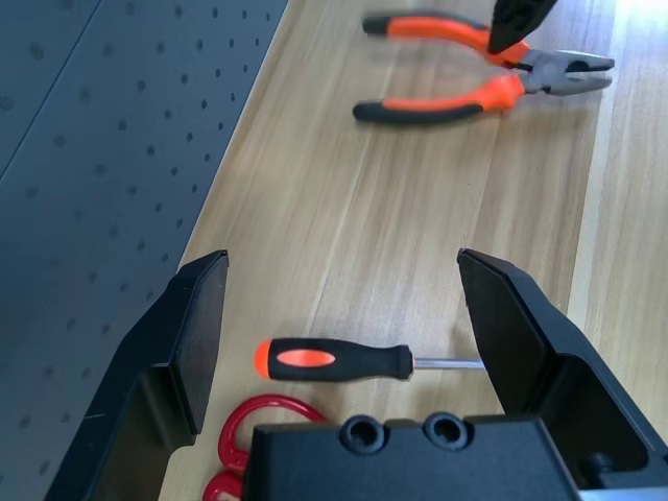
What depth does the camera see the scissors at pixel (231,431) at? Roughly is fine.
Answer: 9 inches
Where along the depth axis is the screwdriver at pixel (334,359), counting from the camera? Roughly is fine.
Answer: 9 inches
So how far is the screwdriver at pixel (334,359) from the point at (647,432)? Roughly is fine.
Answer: 7 inches
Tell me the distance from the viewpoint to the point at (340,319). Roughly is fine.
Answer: 10 inches
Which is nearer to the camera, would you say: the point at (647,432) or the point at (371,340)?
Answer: the point at (647,432)
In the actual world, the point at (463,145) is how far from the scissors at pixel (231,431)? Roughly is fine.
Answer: 9 inches
